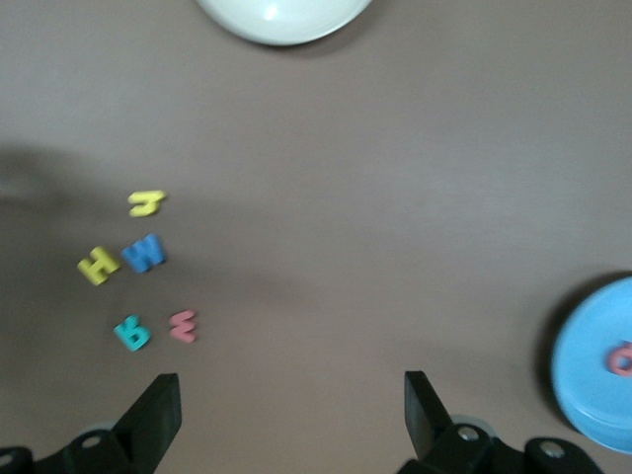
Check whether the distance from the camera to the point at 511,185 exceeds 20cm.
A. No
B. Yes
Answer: B
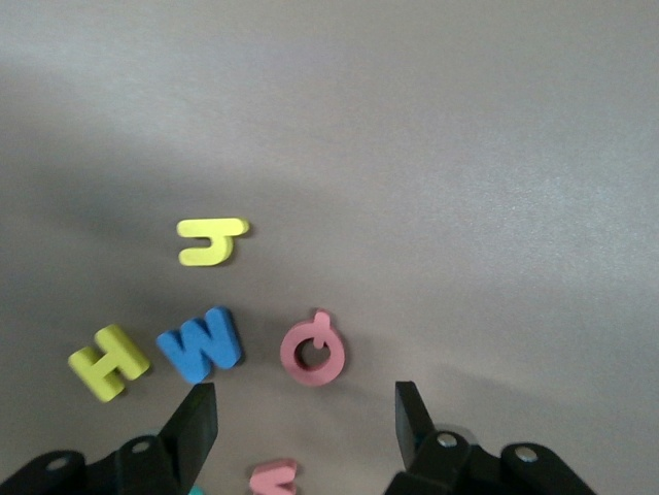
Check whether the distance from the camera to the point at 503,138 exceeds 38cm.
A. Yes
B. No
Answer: B
